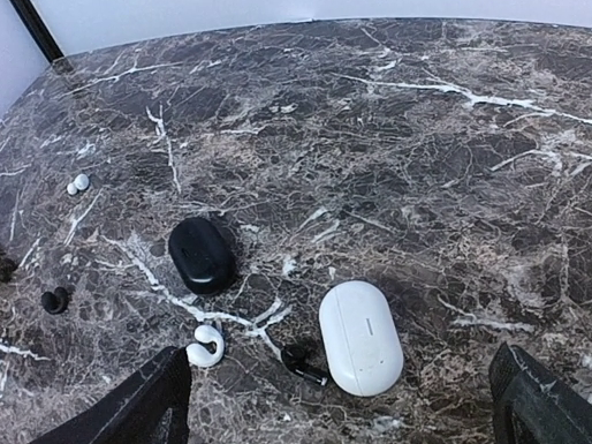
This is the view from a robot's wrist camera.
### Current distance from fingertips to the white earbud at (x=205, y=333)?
16.4 centimetres

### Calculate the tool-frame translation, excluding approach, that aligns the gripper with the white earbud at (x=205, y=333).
left by 8.5 centimetres / down by 10.1 centimetres

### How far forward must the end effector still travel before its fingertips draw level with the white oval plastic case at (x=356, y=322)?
8.4 centimetres

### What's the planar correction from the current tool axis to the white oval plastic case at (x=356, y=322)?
right by 0.9 centimetres / down by 7.0 centimetres

